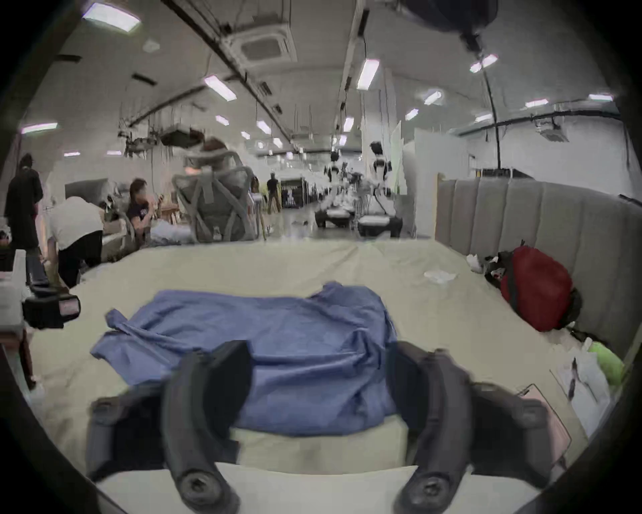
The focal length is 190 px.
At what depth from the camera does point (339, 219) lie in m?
3.656

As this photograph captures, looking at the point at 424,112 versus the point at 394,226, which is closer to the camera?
the point at 394,226

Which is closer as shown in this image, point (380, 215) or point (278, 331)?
point (278, 331)

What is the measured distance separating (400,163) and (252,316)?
387.1 centimetres

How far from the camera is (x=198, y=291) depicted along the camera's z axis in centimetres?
48.5

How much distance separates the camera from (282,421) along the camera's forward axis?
0.167 metres

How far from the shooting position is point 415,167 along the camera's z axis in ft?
8.467

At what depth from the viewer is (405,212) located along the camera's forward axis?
3219mm

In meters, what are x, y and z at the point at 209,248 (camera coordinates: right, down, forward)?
(-0.616, -0.049, 0.937)

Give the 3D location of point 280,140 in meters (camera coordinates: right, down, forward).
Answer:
(-1.633, -4.685, 6.637)

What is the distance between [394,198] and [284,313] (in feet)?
10.726

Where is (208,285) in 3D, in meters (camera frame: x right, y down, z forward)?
(-0.350, 0.087, 0.521)

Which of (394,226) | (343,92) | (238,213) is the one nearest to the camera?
(238,213)

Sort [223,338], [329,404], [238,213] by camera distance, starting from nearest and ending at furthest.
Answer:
[329,404] < [223,338] < [238,213]

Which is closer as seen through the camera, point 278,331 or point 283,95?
point 278,331

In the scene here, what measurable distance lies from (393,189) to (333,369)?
328.2 cm

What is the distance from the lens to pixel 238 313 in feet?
1.283

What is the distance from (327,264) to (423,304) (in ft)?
1.188

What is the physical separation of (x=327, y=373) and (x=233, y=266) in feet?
1.908

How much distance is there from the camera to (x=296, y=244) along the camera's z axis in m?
0.936

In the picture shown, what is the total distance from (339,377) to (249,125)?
27.159 ft

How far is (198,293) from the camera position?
457 millimetres

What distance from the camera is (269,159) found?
6.914 m
